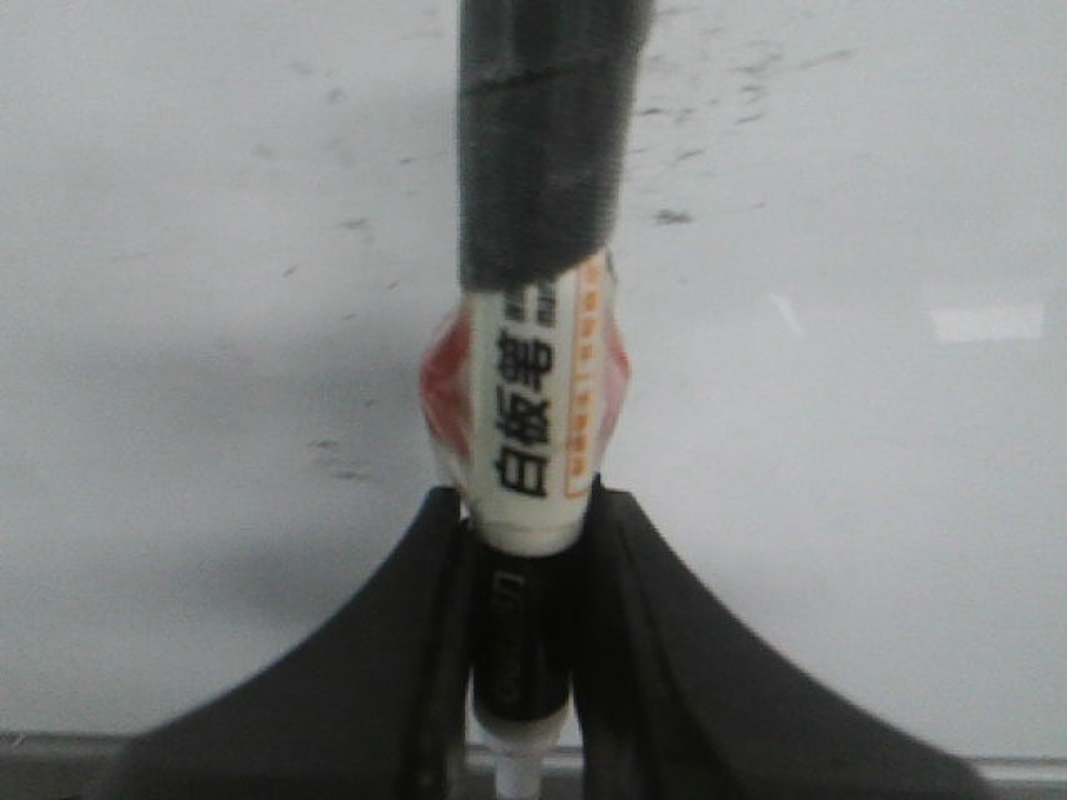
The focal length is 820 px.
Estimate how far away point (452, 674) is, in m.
0.09
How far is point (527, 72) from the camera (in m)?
0.07
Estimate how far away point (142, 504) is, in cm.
25.5
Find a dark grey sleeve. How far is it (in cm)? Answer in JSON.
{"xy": [546, 65], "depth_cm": 7.2}
